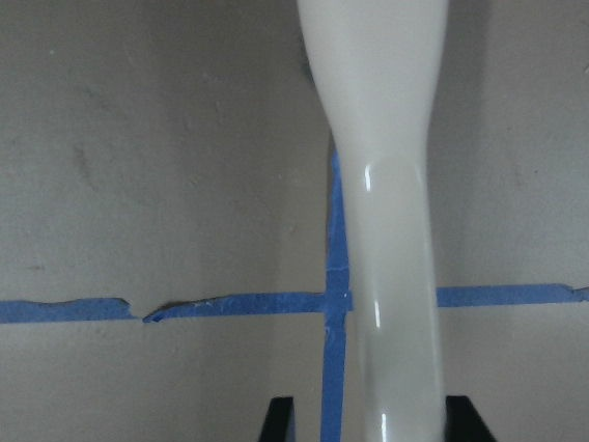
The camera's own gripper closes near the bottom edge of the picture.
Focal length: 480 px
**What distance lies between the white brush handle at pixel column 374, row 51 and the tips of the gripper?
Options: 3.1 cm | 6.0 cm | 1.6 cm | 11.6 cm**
11.6 cm

